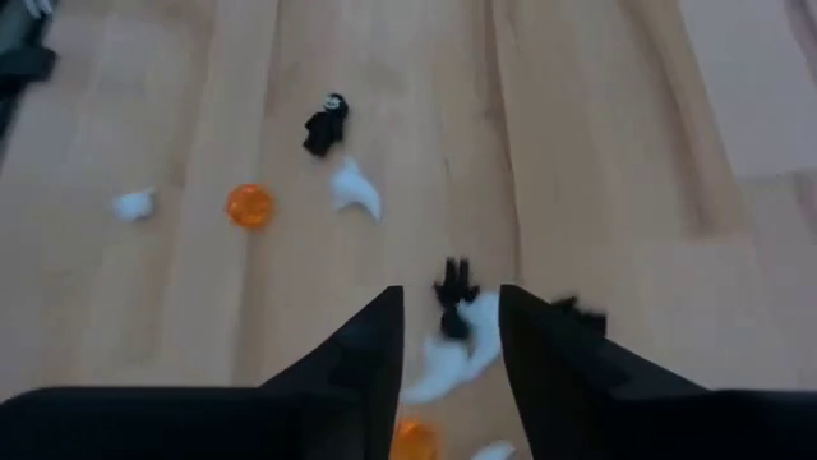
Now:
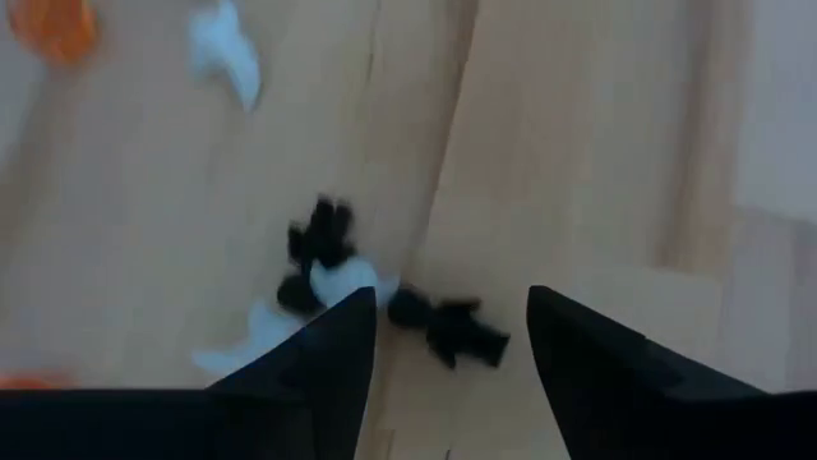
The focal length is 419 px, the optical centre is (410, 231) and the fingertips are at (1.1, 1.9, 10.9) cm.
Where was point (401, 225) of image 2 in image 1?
[504, 261]
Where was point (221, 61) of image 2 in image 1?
[355, 196]
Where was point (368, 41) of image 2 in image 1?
[441, 153]
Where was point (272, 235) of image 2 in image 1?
[421, 292]
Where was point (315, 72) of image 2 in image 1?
[414, 183]
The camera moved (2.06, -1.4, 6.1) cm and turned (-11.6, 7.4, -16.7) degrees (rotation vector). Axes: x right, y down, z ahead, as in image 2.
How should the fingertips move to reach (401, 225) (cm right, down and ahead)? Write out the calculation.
In image 1: (504, 261)
Lens distortion: small
Without the rotation = (504, 261) rotated by (11.6, -7.4, 16.7) degrees = (449, 195)
Parallax in x = 449 - 401 = 48 px
Pixels from centre = 449 - 410 = 39 px
Depth = (focal length * move right - pixels from centre * move ahead) / parallax = (419 * 2.06 - 39 * 6.1) / 48 = (863.14 - 237.9) / 48 = 625.24 / 48 = 13.0 cm
Right of the camera = (x - centre x) * depth / focal length = (401 - 410) * 13.0 / 419 = -0.3 cm
Down from the camera = (y - centre y) * depth / focal length = (225 - 231) * 13.0 / 419 = -0.2 cm
Offset = (right, down, depth) - fingertips = (-0.3, -0.2, 13.0) - (1.1, 1.9, 10.9) = (-1.4, -2.1, 2.1) cm
Would closing now pinch that exact spot? no
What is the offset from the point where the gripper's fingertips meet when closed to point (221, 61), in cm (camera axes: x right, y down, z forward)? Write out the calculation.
In image 1: (355, 196)
Lens distortion: small
Without the rotation = (355, 196) rotated by (11.6, -7.4, 16.7) degrees = (322, 83)
Parallax in x = 322 - 221 = 101 px
Pixels from centre = 322 - 410 = -88 px
Depth = (focal length * move right - pixels from centre * move ahead) / parallax = (419 * 2.06 - (-88) * 6.1) / 101 = (863.14 - (-536.8)) / 101 = 1399.94 / 101 = 13.9 cm
Right of the camera = (x - centre x) * depth / focal length = (221 - 410) * 13.9 / 419 = -6.3 cm
Down from the camera = (y - centre y) * depth / focal length = (61 - 231) * 13.9 / 419 = -5.6 cm
Offset = (right, down, depth) - fingertips = (-6.3, -5.6, 13.9) - (1.1, 1.9, 10.9) = (-7.4, -7.5, 3.0) cm
Would closing now pinch that exact spot? no
